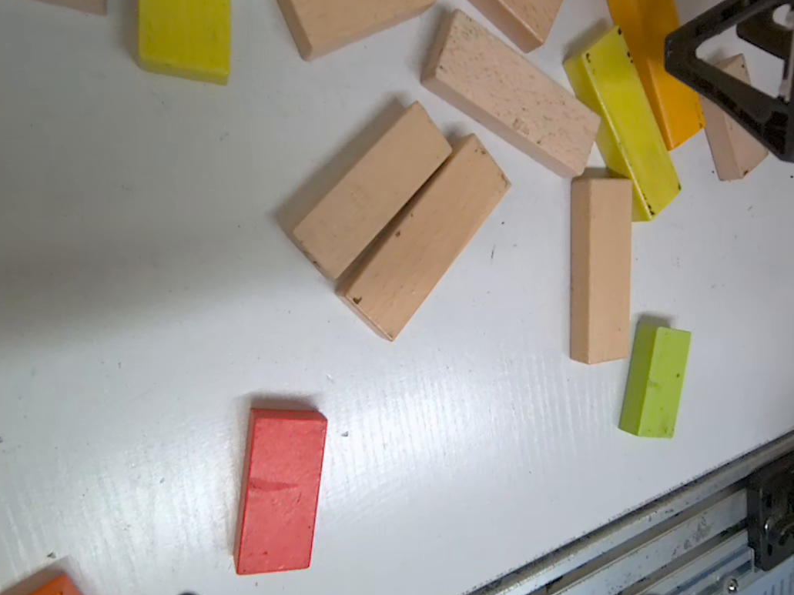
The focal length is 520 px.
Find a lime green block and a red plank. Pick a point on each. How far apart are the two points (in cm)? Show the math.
Lime green block: at (663, 346), depth ≈ 28.8 cm
Red plank: at (288, 436), depth ≈ 20.2 cm
Gap across the image ≈ 19.0 cm
Depth gap = 28.8 − 20.2 = 8.6 cm
Distance = √(gap across the image² + depth gap²) = √(19.0² + 8.6²) = 20.9 cm
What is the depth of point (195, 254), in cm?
19.3
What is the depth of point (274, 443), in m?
0.20
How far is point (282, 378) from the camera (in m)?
0.21
